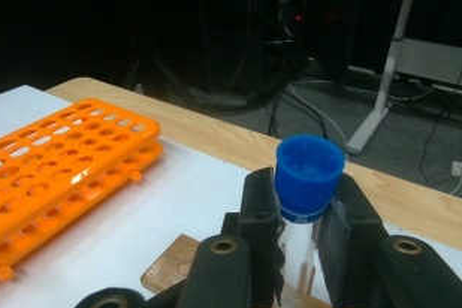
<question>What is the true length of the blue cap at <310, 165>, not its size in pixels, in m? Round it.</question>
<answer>0.02</answer>
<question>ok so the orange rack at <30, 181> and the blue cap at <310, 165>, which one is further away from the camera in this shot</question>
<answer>orange rack</answer>
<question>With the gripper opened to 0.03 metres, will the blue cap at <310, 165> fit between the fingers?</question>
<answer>yes</answer>
